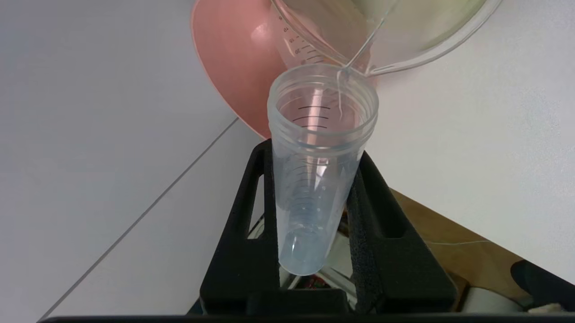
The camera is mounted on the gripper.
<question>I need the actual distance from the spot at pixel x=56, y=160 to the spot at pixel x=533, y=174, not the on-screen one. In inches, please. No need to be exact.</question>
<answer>15in</answer>
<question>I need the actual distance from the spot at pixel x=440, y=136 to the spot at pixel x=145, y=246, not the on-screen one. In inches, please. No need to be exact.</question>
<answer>15in</answer>
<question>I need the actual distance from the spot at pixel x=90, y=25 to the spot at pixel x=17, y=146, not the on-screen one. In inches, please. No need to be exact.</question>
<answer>4in</answer>
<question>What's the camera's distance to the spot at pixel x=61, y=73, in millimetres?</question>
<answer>218mm</answer>
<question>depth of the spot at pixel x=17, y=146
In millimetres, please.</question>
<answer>216mm</answer>
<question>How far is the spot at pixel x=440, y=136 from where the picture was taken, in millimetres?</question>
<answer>256mm</answer>
